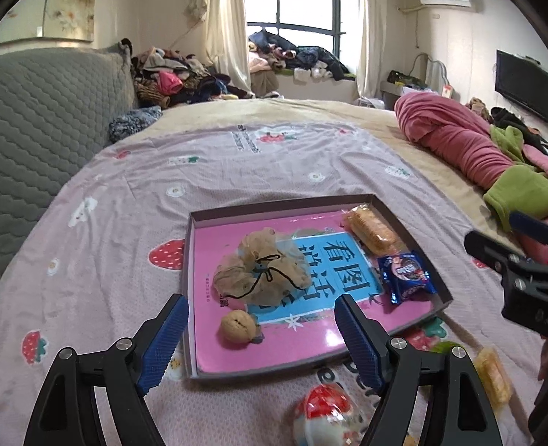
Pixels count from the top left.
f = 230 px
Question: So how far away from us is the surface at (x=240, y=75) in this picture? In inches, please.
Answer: 75.2 inches.

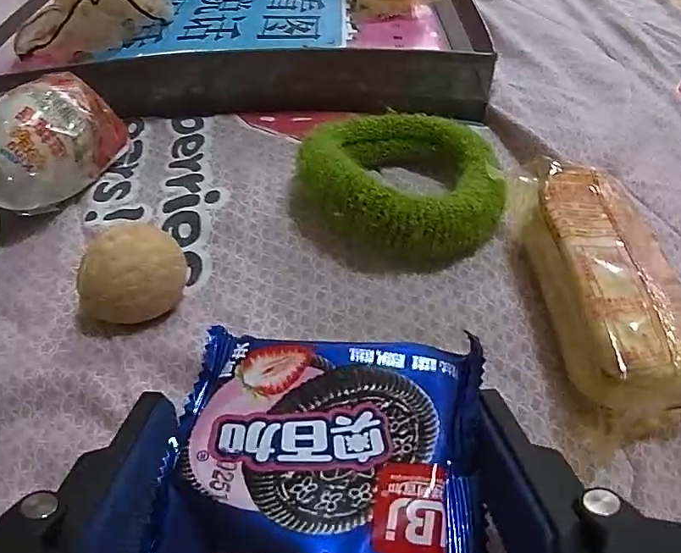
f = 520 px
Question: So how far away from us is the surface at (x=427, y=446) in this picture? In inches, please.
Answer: 3.9 inches.

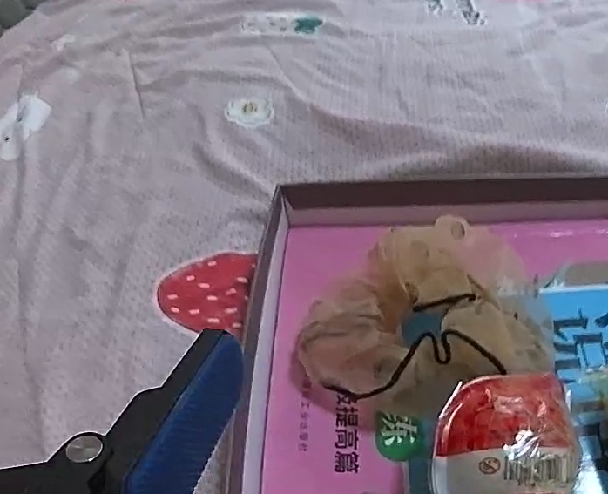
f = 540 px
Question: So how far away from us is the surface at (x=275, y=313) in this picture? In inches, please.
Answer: 10.2 inches.

